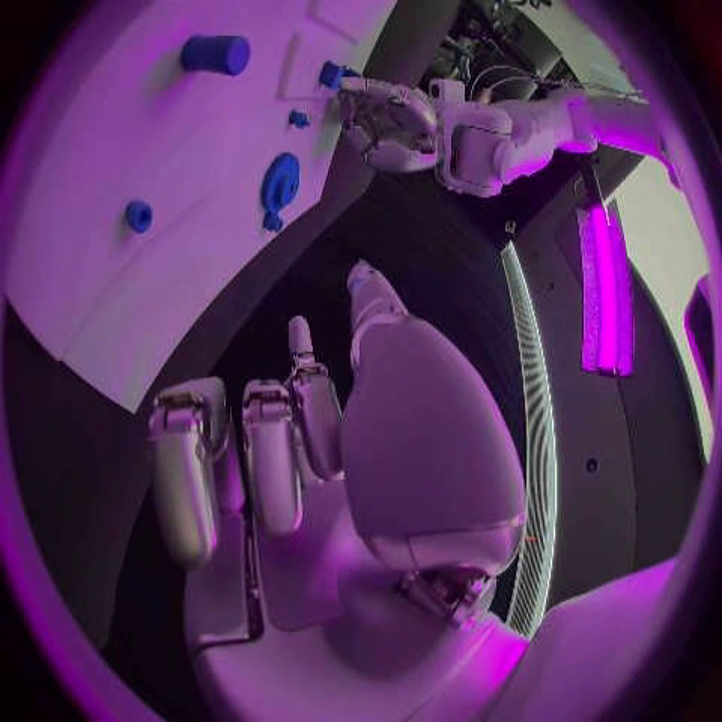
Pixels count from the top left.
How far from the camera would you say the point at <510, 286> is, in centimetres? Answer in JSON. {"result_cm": 178.0}
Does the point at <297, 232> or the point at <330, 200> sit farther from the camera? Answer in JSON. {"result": "point at <330, 200>"}
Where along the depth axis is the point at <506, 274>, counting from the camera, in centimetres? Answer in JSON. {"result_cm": 190.1}
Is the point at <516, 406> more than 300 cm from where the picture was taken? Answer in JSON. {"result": false}
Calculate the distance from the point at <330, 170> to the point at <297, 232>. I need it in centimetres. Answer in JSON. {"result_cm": 11.5}
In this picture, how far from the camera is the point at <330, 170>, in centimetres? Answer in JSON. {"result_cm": 31.4}
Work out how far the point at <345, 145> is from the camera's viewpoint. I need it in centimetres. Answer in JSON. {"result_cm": 29.6}
